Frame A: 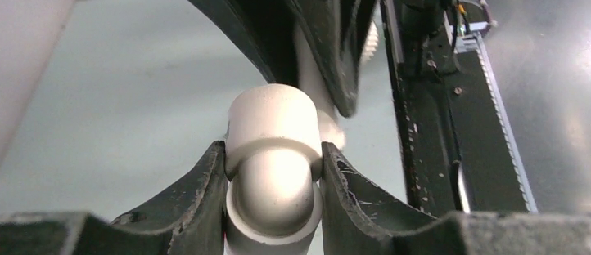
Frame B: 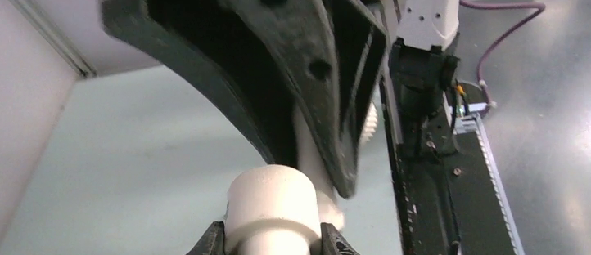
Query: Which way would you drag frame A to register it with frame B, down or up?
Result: Down
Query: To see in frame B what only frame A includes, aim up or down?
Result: Down
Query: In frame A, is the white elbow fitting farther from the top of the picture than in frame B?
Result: No
